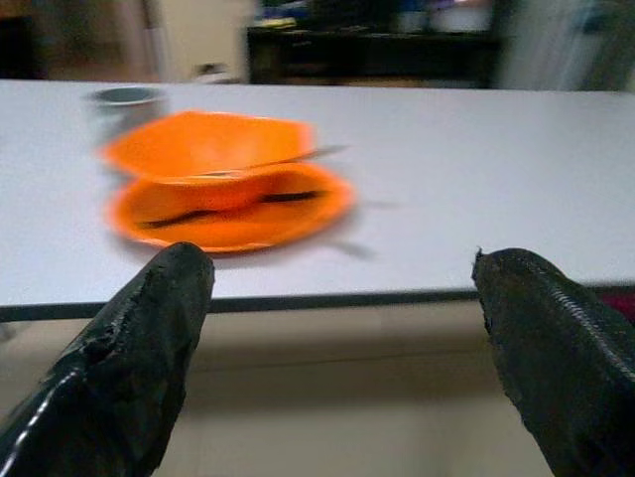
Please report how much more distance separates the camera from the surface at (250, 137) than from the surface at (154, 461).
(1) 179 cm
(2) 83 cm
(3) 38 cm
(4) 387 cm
3
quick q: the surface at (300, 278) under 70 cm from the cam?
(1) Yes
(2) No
1
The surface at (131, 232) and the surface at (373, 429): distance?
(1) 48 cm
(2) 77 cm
2
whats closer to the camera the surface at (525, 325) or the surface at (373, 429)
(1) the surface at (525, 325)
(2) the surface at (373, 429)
1
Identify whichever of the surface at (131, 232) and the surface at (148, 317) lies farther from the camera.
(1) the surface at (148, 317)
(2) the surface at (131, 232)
2
